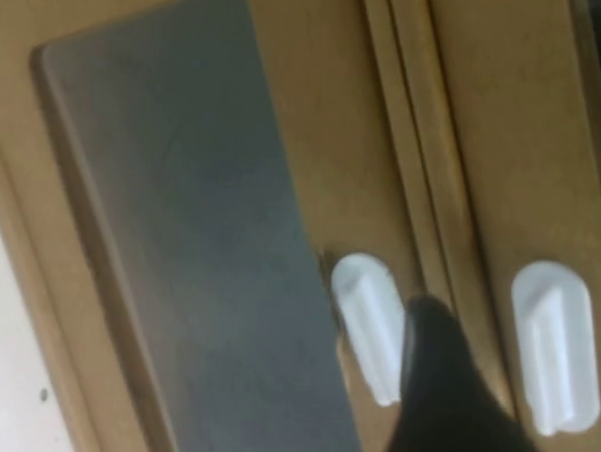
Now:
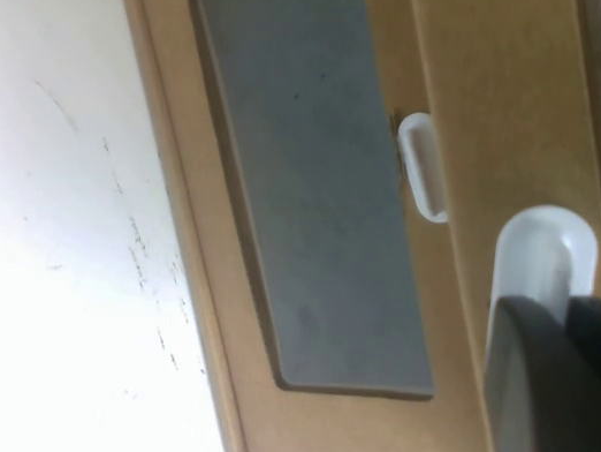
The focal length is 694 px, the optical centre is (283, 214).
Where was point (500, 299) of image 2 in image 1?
moved
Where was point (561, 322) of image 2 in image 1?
on the gripper
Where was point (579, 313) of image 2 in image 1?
on the gripper
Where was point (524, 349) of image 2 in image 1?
on the gripper
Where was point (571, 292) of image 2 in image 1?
moved
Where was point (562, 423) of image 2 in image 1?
on the gripper
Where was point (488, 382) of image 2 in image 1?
on the gripper
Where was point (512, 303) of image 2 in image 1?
on the gripper
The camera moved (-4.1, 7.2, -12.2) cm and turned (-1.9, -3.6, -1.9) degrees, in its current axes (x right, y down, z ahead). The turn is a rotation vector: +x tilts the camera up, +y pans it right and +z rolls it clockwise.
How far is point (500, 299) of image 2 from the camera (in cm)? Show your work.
Same point in image 1: it moved, so can't triangulate
Estimated depth ~ 11.6 cm
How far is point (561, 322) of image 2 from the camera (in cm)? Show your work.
Same point in image 1: it moves with the camera, so can't triangulate
Estimated depth ~ 10.7 cm
